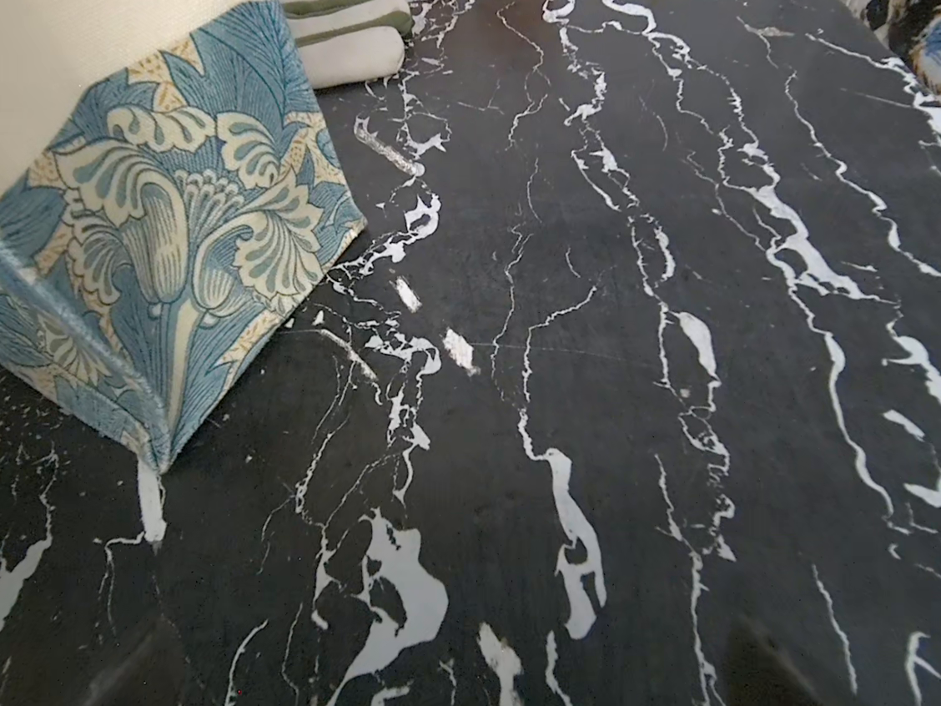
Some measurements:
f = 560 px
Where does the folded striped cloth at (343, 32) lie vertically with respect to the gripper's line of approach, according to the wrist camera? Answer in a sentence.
Seen from the wrist camera, the folded striped cloth at (343, 32) sits off the gripper axis vertically, at 8.3 cm up.

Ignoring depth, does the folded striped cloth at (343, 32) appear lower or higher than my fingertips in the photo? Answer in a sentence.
In the photo, the folded striped cloth at (343, 32) appears higher than the fingertips.

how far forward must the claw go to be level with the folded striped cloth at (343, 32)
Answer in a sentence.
The approach-axis offset between the TCP and the folded striped cloth at (343, 32) is 30.9 cm.

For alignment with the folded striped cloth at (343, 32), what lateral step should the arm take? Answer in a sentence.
Compared with the fingertips, the folded striped cloth at (343, 32) sits off to the side by 7.0 cm to the left.

